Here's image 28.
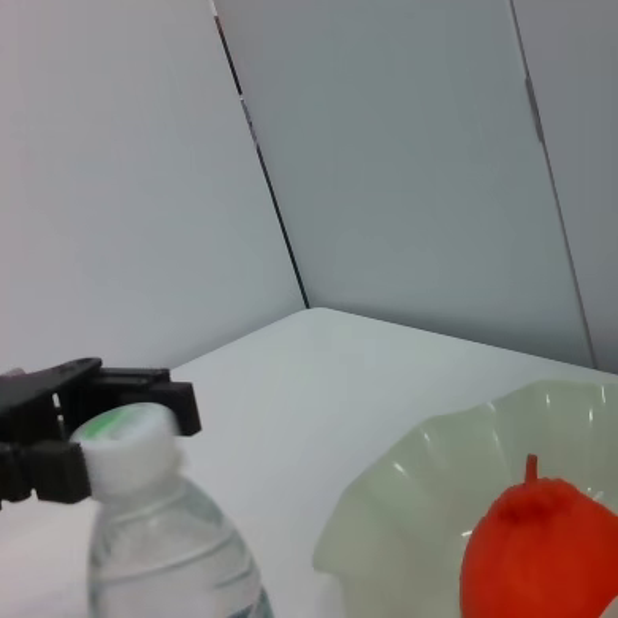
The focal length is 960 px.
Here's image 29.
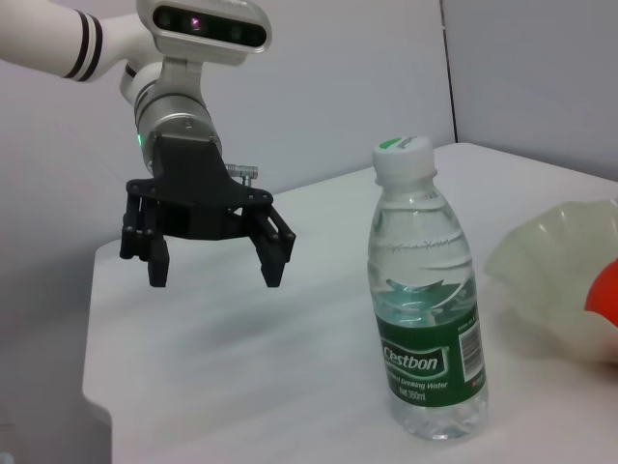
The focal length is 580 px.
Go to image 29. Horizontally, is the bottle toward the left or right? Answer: Right.
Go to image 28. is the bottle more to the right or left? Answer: Left.
